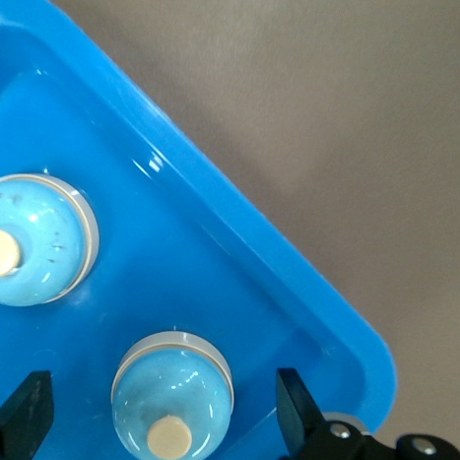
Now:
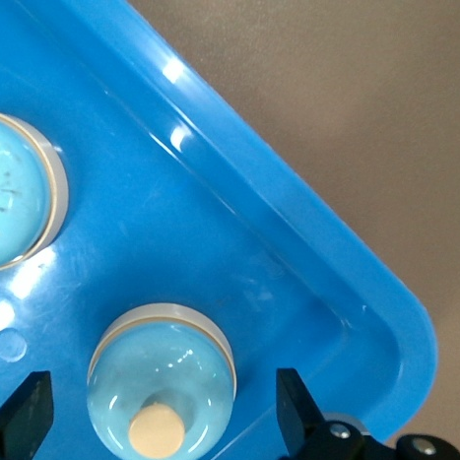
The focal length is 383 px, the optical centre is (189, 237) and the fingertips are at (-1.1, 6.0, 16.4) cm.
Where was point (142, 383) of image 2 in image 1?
[158, 398]
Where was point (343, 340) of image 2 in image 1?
[322, 363]
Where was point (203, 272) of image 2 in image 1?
[207, 306]
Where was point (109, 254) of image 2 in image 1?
[131, 290]
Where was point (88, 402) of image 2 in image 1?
[112, 413]
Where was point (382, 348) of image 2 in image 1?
[352, 370]
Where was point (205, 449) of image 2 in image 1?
[207, 453]
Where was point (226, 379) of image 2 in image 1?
[224, 396]
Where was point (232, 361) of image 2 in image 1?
[231, 380]
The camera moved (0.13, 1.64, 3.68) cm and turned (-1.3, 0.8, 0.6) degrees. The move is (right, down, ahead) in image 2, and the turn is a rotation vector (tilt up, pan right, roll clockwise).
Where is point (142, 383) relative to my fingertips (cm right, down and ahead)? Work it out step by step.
Match in image 1: (158, 398)
Lens distortion: small
Without the rotation = (158, 398) rotated by (1.3, -0.8, -0.6) degrees = (155, 388)
Parallax in x = 155 − 142 = 13 px
Pixels from centre = 155 − 189 = -34 px
Depth = (focal length × move right − pixels from centre × move ahead) / parallax = (383 × 0.13 − (-34) × 3.68) / 13 = (49.79 − (-125.12)) / 13 = 174.91 / 13 = 13.5 cm
Right of the camera = (x − centre x) × depth / focal length = (142 − 189) × 13.5 / 383 = -1.7 cm
Down from the camera = (y − centre y) × depth / focal length = (383 − 237) × 13.5 / 383 = 5.1 cm
From the fingertips = (right, down, depth) − fingertips = (-1.7, 5.1, 13.5) − (-1.1, 6.0, 16.4) = (-0.6, -0.9, -2.9) cm
Would the fingertips close on that exact spot? maybe
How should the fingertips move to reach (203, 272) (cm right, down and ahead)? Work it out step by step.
Match in image 1: (207, 306)
Lens distortion: small
Without the rotation = (207, 306) rotated by (1.3, -0.8, -0.6) degrees = (202, 297)
Parallax in y = 297 − 272 = 25 px
Pixels from centre = 297 − 237 = 60 px
Depth = (focal length × move down − pixels from centre × move ahead) / parallax = (383 × 1.64 − 60 × 3.68) / 25 = (628.12 − 220.8) / 25 = 407.32 / 25 = 16.3 cm
Right of the camera = (x − centre x) × depth / focal length = (203 − 189) × 16.3 / 383 = 0.6 cm
Down from the camera = (y − centre y) × depth / focal length = (272 − 237) × 16.3 / 383 = 1.5 cm
From the fingertips = (right, down, depth) − fingertips = (0.6, 1.5, 16.3) − (-1.1, 6.0, 16.4) = (1.7, -4.5, -0.1) cm
Would the fingertips close on that exact spot? no
